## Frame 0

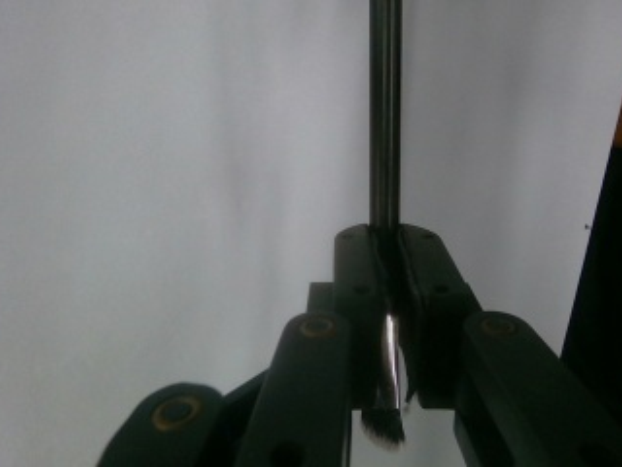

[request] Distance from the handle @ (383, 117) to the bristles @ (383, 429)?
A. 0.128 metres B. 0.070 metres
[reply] B
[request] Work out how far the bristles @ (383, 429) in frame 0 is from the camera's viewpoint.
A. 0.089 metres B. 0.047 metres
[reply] A
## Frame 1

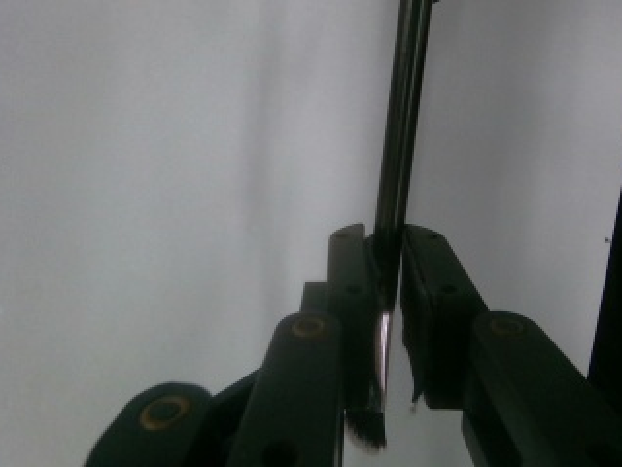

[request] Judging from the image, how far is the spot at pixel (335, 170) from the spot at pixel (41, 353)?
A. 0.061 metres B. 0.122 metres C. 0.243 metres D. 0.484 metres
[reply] B
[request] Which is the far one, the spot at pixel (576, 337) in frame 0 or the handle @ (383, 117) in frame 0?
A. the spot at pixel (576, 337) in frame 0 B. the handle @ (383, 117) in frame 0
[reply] A
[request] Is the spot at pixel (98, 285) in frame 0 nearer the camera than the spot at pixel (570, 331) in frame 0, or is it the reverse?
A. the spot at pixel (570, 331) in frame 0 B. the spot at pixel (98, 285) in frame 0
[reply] B
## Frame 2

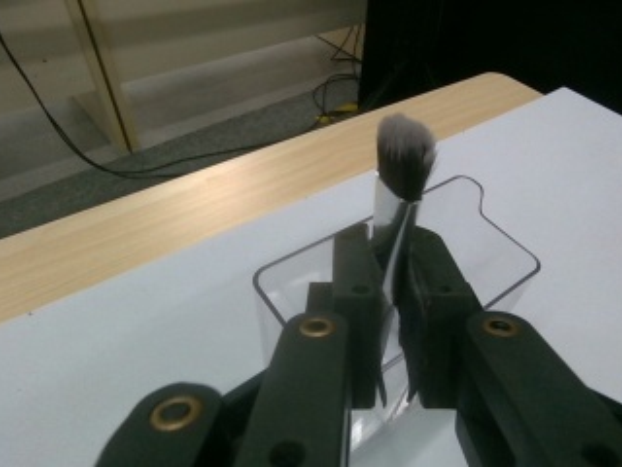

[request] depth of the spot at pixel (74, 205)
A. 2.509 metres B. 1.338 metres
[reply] B
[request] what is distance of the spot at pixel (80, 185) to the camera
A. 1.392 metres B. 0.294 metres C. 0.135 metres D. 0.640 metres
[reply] A
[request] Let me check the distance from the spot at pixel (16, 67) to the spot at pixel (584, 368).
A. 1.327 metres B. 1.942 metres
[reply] A
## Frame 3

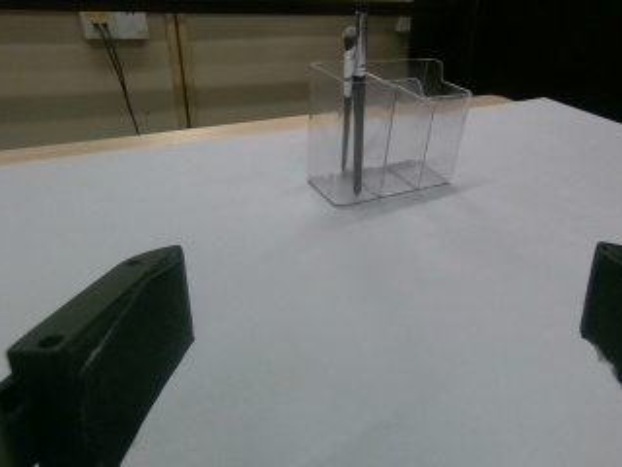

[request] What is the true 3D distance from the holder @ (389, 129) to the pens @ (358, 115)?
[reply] 0.027 metres
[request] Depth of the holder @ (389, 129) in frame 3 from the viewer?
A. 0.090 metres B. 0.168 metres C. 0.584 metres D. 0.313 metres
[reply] D
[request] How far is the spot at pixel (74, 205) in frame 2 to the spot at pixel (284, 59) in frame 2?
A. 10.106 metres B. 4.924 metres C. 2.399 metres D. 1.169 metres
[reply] D
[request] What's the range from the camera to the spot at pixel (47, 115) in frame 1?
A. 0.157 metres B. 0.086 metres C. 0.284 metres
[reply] A
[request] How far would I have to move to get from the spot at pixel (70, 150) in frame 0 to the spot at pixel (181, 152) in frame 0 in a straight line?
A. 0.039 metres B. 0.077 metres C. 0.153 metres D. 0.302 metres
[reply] A
